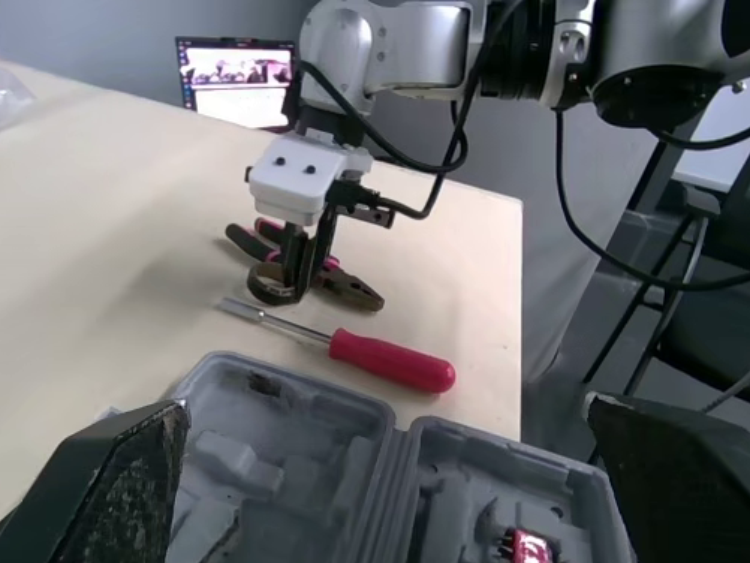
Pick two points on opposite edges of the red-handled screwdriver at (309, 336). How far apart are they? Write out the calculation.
Actual span ~ 16.9 cm
Edge pixels: (218, 307), (453, 382)
Span in the image = sqrt((453 - 218)**2 + (382 - 307)**2) = 247 px
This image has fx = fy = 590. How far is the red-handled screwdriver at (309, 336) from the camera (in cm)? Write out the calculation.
Distance from the camera = focal length * actual span / span in the image = 590 * 16.9 / 247 = 40.4 cm
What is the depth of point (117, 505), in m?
0.070
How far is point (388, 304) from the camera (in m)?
0.461
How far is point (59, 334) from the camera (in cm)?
36.1
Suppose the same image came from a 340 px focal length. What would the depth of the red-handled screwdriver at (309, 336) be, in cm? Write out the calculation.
Distance from the camera = focal length * actual span / span in the image = 340 * 16.9 / 247 = 23.3 cm
